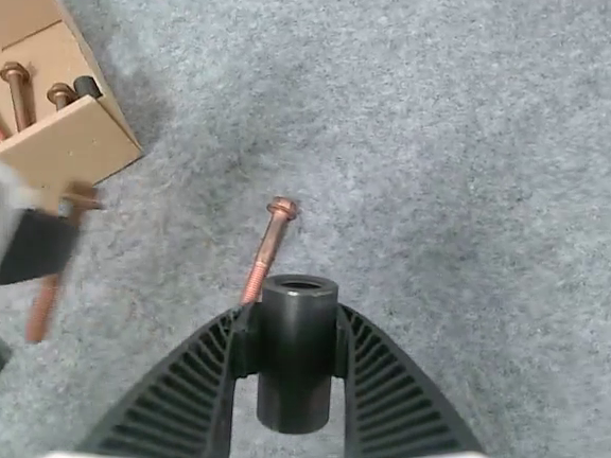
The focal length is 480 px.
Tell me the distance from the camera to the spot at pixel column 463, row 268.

29.6 centimetres

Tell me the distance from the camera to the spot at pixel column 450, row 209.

31.3 centimetres

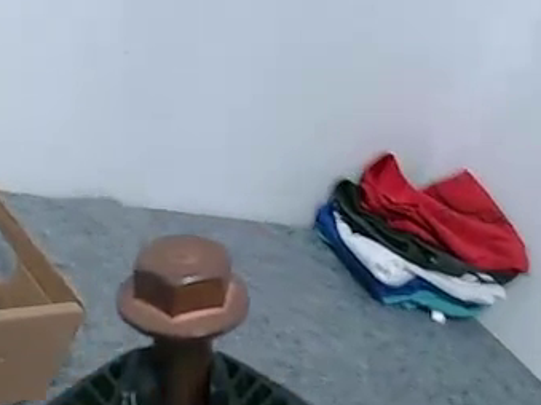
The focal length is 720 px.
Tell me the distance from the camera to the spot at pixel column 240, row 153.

68.2 centimetres

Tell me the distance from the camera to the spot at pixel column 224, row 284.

11.4 centimetres

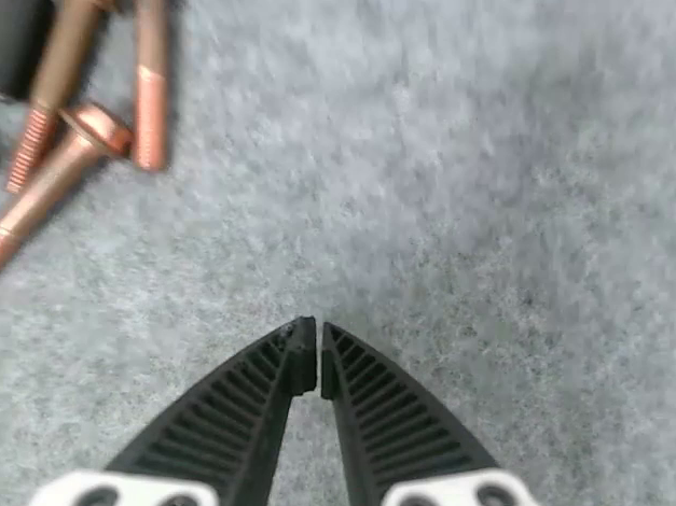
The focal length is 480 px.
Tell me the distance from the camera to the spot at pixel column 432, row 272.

15.0 centimetres

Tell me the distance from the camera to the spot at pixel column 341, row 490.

14.2 centimetres

